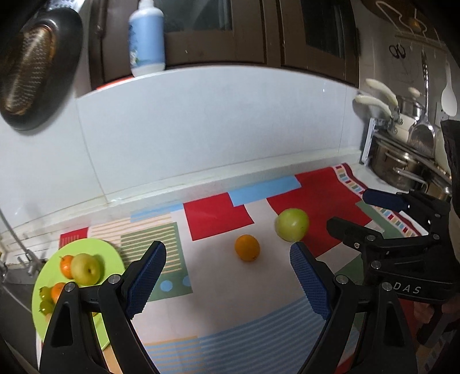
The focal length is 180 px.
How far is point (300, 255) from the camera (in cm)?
9.6
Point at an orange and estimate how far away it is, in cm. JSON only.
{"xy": [247, 247], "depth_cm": 22.1}
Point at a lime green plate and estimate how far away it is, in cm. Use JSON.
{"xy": [109, 253], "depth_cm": 21.7}
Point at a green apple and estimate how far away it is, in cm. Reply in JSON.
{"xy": [291, 224], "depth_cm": 23.2}
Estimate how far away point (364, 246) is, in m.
0.09
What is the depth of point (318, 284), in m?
0.07
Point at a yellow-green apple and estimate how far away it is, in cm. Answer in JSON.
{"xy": [86, 268], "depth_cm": 16.6}
